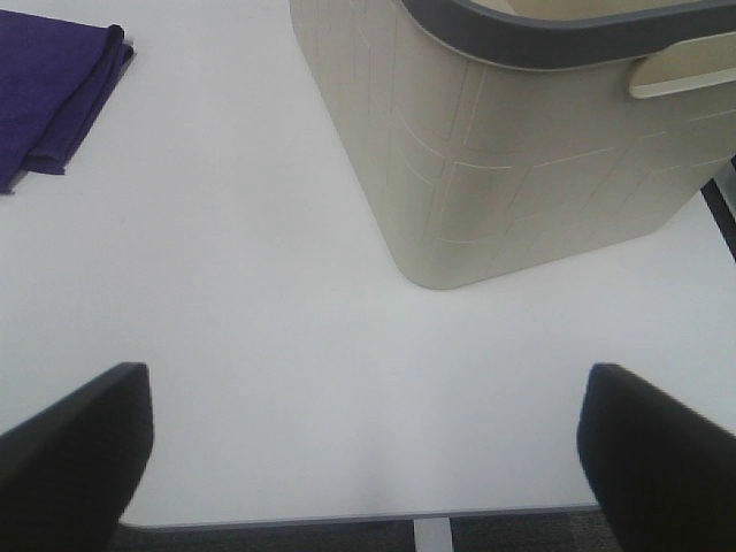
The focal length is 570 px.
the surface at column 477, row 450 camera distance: 33 centimetres
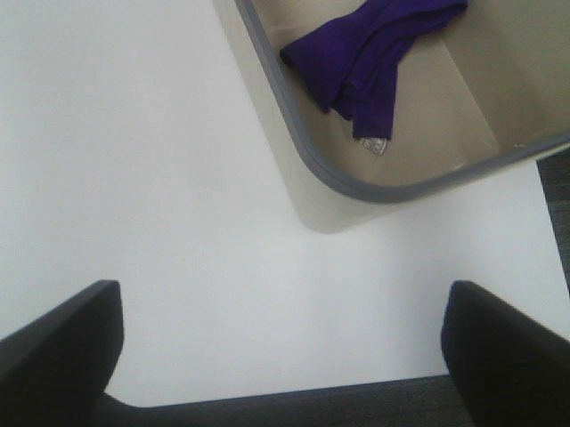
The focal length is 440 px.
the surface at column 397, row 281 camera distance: 42 centimetres
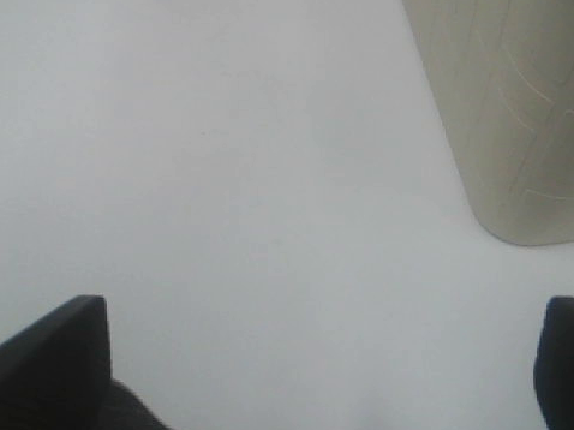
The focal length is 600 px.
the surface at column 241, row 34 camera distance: 47 centimetres
